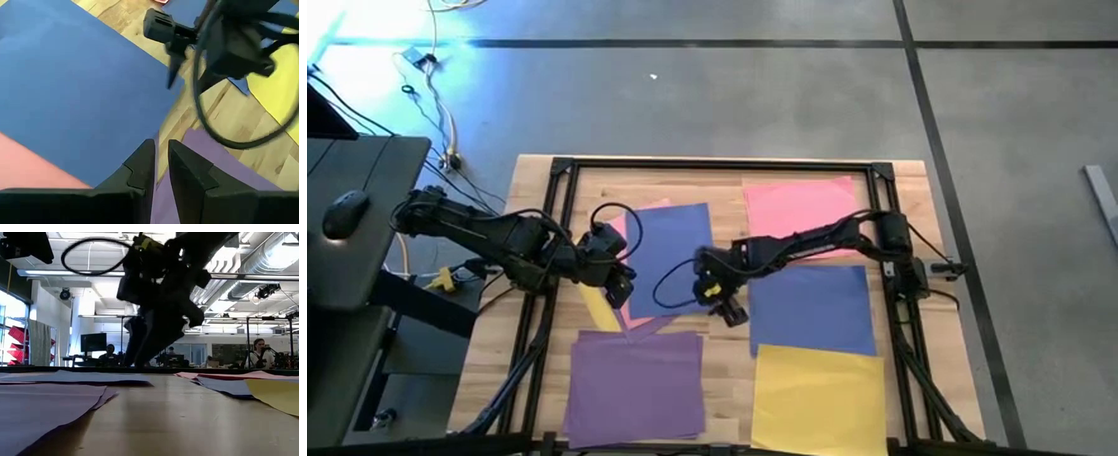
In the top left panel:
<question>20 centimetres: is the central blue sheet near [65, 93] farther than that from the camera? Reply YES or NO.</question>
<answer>YES</answer>
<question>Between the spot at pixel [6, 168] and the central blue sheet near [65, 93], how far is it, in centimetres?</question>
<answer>12.7 centimetres</answer>
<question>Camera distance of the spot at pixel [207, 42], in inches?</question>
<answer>9.1 inches</answer>
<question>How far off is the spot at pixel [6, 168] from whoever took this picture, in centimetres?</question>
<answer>25.5 centimetres</answer>
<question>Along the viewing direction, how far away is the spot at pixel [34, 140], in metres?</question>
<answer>0.273 metres</answer>
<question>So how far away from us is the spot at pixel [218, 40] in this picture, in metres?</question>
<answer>0.211 metres</answer>
